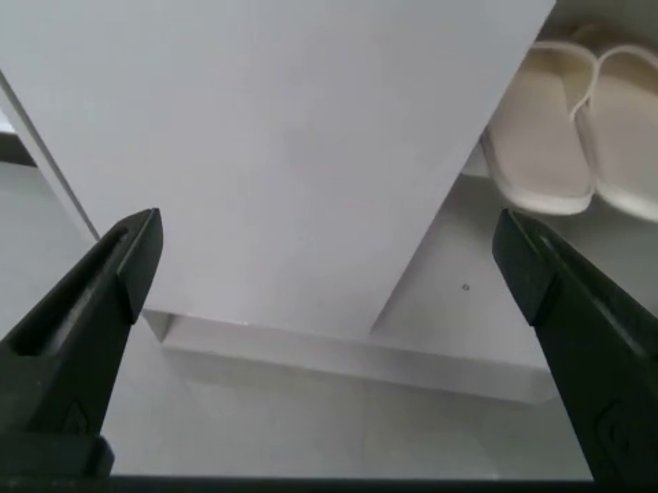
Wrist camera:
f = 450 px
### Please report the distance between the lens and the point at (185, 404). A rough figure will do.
about 633 mm

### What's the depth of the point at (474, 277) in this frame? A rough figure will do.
about 588 mm

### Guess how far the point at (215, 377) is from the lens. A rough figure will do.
about 647 mm

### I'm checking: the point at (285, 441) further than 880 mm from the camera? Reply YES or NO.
NO

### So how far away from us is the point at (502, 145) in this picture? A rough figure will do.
about 362 mm

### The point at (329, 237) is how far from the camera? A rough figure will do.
about 313 mm

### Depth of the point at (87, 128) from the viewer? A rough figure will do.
about 236 mm

